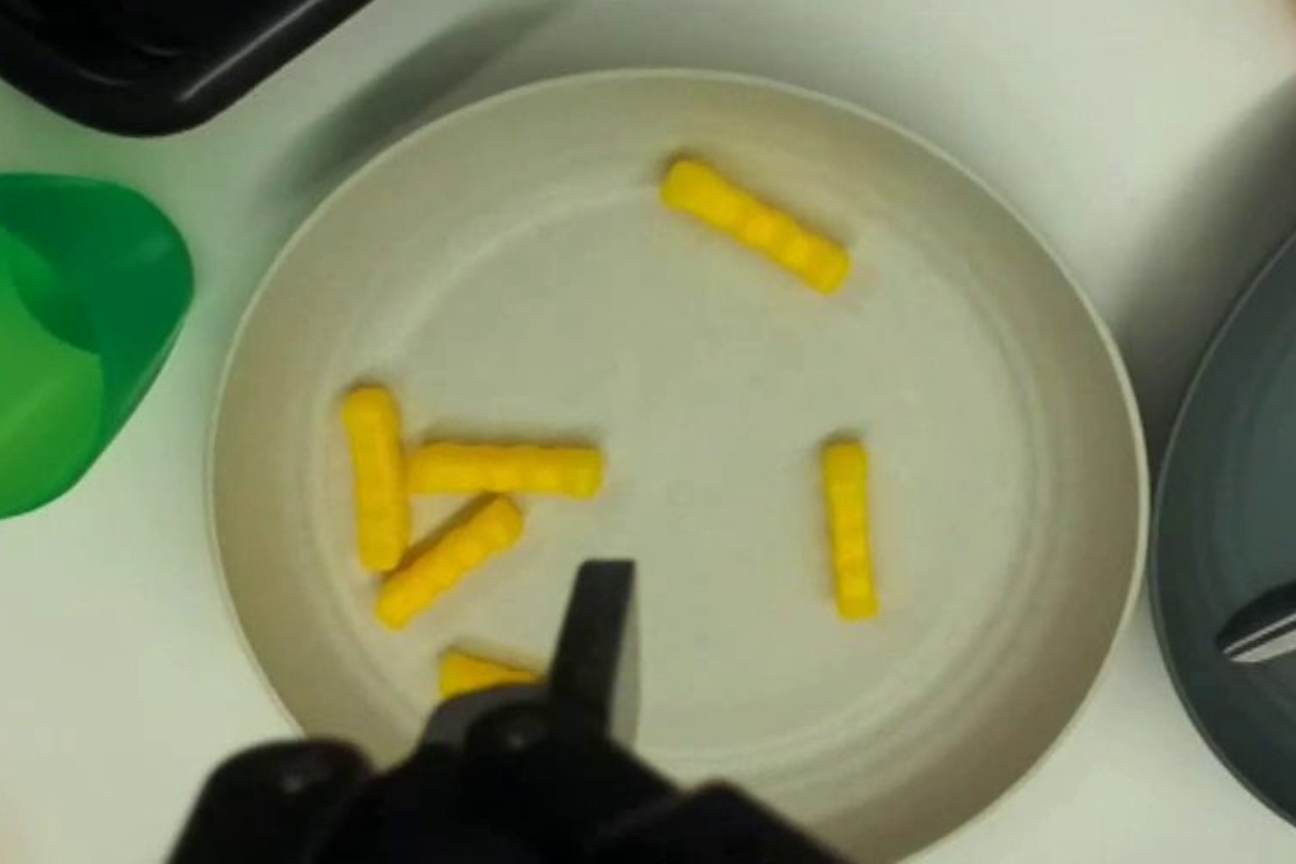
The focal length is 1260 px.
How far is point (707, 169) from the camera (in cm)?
32.4
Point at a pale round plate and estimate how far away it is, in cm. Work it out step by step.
Position in the image: (495, 280)
Opposite edges: (234, 349), (1144, 543)
Apparent size = √((1144 - 234)² + (543 - 349)²) = 930 px
Real size ≈ 24.2 cm
Distance from the camera = focal length × real size / apparent size = 1260 × 24.2 / 930 = 32.8 cm
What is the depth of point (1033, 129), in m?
0.329
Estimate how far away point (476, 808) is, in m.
0.110
